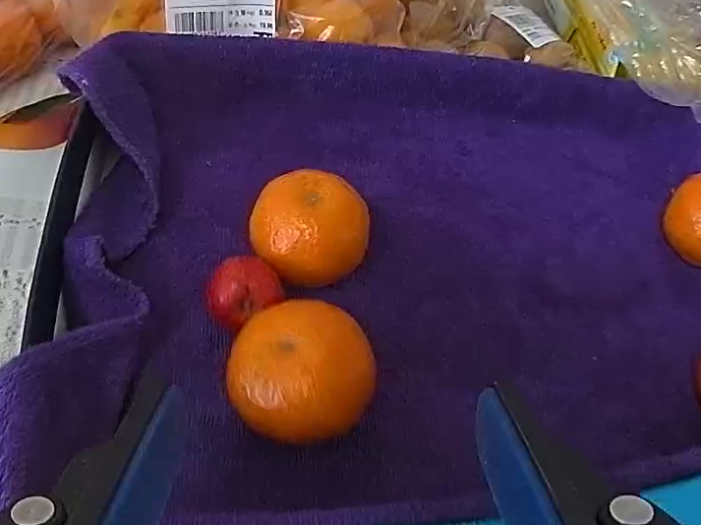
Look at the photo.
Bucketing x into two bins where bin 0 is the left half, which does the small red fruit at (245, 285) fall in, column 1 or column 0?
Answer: Column 0
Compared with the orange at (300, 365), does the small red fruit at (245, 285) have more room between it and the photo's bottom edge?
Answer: Yes
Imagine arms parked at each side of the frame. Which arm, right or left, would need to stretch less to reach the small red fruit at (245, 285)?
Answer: Left
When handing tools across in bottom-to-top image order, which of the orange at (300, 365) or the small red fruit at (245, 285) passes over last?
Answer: The small red fruit
